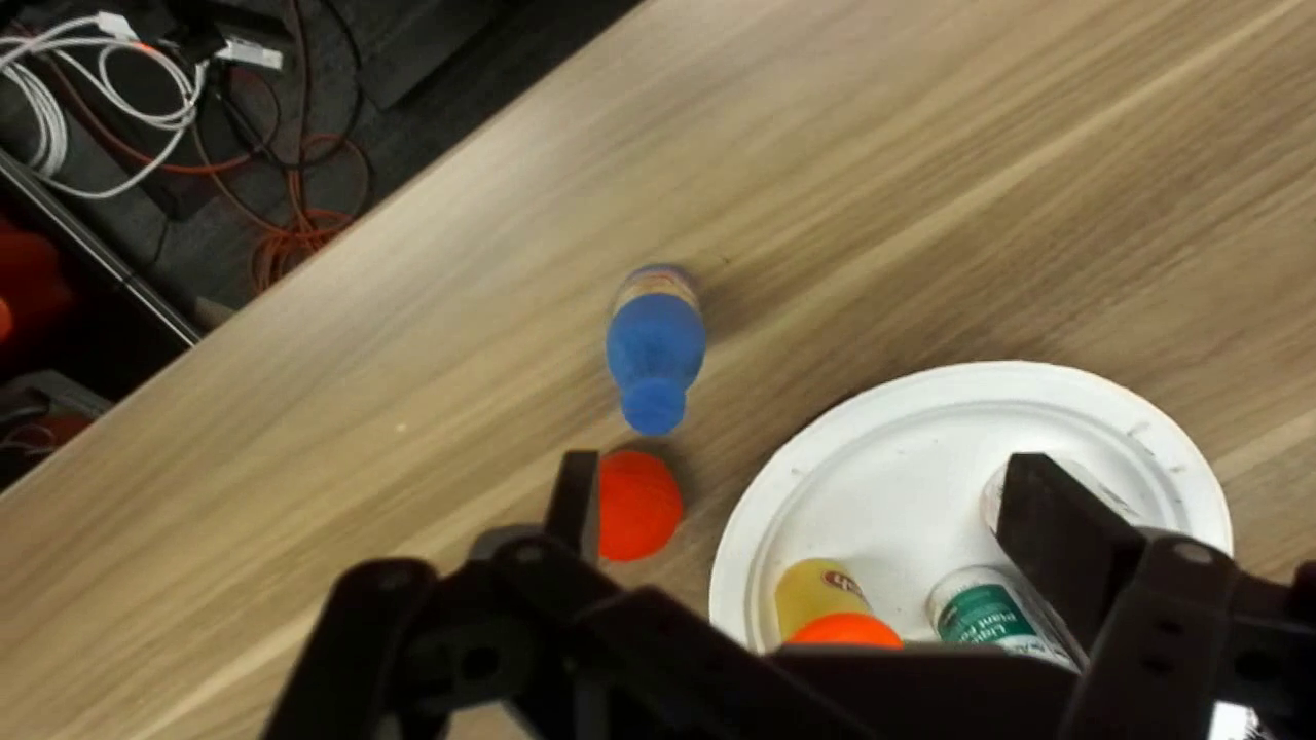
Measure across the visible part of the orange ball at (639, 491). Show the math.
True span: about 4.0 cm
Edges: (639, 452), (641, 557)
Span in pixels = sqrt((641 - 639)^2 + (557 - 452)^2) = 105 px
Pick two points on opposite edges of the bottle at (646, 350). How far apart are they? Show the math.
True span: about 3.1 cm
Edges: (606, 350), (704, 350)
Span in pixels = 704 - 606 = 98 px
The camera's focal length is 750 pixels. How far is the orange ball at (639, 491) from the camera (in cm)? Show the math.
Depth = focal length * true span / span in pixels = 750 * 4.0 / 105 = 28.6 cm
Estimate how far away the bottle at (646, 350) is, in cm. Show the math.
Depth = focal length * true span / span in pixels = 750 * 3.1 / 98 = 23.7 cm
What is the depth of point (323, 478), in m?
0.327
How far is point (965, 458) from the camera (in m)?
0.319
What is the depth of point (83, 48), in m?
1.261
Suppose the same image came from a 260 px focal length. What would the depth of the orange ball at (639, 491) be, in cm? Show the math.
Depth = focal length * true span / span in pixels = 260 * 4.0 / 105 = 9.9 cm
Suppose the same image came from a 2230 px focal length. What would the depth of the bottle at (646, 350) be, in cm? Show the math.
Depth = focal length * true span / span in pixels = 2230 * 3.1 / 98 = 70.5 cm
